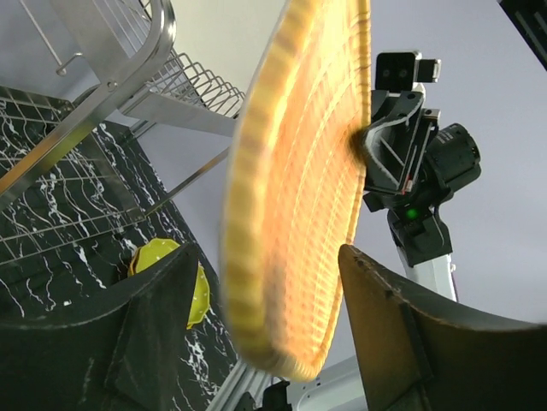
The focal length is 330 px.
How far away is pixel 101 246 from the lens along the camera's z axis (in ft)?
2.044

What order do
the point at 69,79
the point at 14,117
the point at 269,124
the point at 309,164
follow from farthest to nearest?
1. the point at 69,79
2. the point at 14,117
3. the point at 309,164
4. the point at 269,124

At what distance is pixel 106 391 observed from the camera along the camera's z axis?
69mm

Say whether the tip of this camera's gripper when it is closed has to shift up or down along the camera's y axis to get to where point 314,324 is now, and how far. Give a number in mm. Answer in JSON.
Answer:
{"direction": "down", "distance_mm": 49}

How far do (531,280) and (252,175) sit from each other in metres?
0.964

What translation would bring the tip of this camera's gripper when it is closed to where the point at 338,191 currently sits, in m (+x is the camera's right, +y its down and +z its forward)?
(0.049, -0.032, 0.097)

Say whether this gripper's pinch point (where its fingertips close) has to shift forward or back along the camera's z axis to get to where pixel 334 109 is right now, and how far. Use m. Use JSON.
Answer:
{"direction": "forward", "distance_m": 0.053}

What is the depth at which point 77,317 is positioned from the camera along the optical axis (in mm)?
66

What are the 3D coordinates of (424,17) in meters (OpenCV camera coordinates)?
(0.360, -0.460, 0.793)

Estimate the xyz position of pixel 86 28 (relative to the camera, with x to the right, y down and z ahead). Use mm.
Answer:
(-136, -130, 238)

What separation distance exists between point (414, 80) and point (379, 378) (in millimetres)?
329

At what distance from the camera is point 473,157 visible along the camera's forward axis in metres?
0.380

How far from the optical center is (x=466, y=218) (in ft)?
2.664

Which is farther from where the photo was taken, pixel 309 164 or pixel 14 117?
pixel 14 117

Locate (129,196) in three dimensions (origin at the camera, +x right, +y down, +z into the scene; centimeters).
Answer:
(-29.2, -2.4, 66.8)

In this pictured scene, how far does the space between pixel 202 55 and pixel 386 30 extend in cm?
55.4

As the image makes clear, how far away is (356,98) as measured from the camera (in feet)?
0.781

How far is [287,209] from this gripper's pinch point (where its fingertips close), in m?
0.021

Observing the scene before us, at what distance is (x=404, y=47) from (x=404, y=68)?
0.557m

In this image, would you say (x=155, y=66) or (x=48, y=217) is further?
(x=48, y=217)

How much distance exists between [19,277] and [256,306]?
0.513 metres

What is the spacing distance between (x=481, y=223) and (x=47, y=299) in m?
0.902

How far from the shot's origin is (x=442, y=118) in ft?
2.635

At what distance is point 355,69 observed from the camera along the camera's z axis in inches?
8.42

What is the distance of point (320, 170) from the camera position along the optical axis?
0.665ft

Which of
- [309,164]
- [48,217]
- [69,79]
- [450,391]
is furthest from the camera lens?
[69,79]

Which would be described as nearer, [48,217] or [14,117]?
[48,217]
